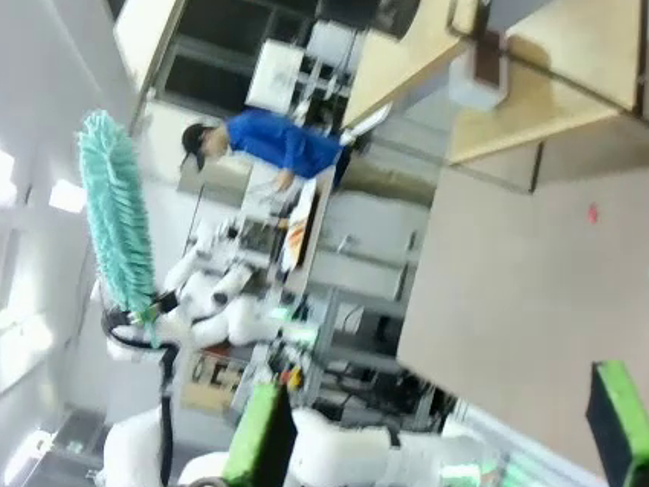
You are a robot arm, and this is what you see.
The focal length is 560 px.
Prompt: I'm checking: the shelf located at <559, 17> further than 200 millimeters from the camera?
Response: Yes.

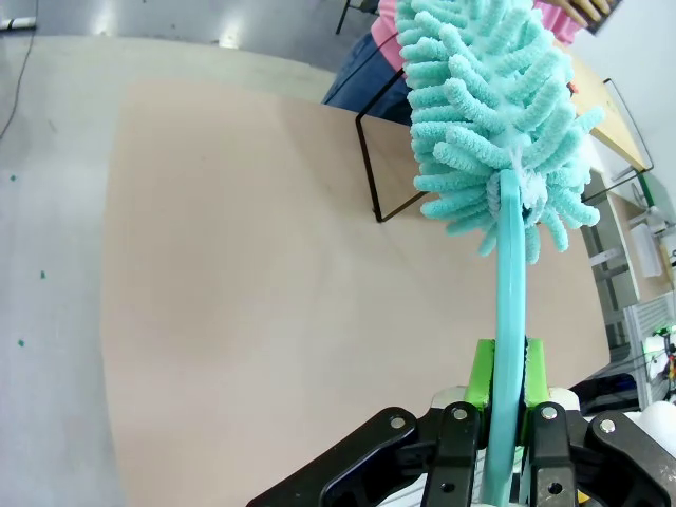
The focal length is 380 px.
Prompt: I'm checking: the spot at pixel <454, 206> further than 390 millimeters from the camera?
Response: No.

